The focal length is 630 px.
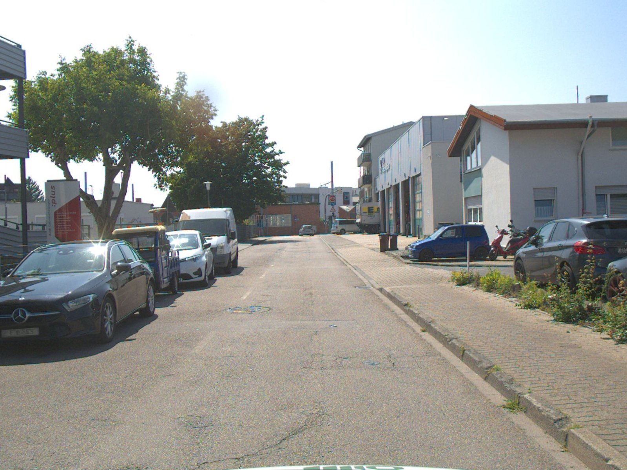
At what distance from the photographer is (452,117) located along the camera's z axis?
46.4 metres

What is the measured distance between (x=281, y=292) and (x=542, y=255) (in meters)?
6.17

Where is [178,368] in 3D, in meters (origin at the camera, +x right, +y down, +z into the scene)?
(-1.50, 1.42, 7.05)

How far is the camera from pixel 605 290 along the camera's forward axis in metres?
8.74

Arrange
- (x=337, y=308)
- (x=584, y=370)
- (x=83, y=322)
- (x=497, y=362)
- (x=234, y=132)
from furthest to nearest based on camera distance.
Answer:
(x=234, y=132) > (x=337, y=308) > (x=83, y=322) > (x=497, y=362) > (x=584, y=370)

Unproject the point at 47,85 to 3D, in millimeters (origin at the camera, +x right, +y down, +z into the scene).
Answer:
(-11838, -6351, 28260)

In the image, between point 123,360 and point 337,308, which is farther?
point 337,308

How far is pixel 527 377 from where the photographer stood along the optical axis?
587cm

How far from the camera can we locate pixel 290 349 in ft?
26.4

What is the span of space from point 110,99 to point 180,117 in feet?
10.2

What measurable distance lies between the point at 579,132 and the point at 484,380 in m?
23.6

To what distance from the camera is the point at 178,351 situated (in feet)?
26.5

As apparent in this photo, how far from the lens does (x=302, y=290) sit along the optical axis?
16152mm

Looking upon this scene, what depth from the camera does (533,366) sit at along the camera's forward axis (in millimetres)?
6344

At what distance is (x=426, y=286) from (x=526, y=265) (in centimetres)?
244

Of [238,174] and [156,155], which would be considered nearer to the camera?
[156,155]

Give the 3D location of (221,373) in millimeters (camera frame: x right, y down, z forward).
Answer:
(-1028, 1466, 7062)

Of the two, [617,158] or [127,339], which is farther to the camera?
[617,158]

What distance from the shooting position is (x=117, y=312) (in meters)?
9.69

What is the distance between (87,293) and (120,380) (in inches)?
93.9

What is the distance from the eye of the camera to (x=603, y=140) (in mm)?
27176

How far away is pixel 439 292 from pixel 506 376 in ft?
25.9

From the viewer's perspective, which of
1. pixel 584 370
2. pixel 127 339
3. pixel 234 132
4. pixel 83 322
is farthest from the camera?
pixel 234 132
